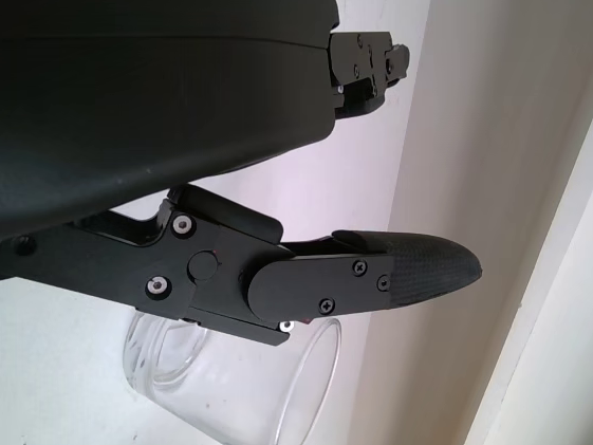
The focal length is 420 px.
Of the pair the cup @ (245, 403) and the spot at (193, 228), the one farther out is the cup @ (245, 403).
From where the picture was taken, the spot at (477, 141) is about 50.1 cm away.
The segment joining the spot at (282, 326) and the cup @ (245, 403) has a length of 12.4 cm.
Along the optical axis, the spot at (463, 66) is offset behind the spot at (282, 326) by 34.5 cm.
The spot at (184, 256) and the spot at (230, 223) sit about 1.2 cm from each other.
The distance from the camera to the spot at (184, 256) is 8.5 cm.
